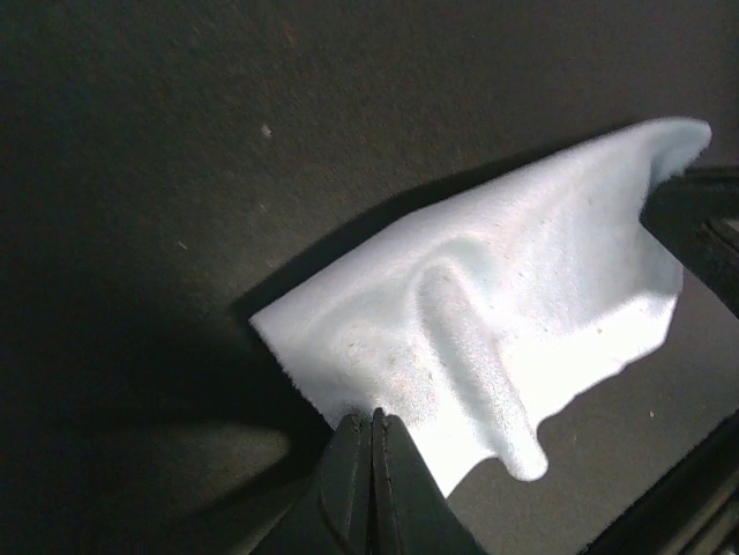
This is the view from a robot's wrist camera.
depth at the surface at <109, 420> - 71 millimetres
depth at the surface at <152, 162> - 67 millimetres
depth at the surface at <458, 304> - 102 millimetres
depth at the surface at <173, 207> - 69 millimetres
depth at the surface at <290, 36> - 73 millimetres
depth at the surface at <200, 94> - 68 millimetres
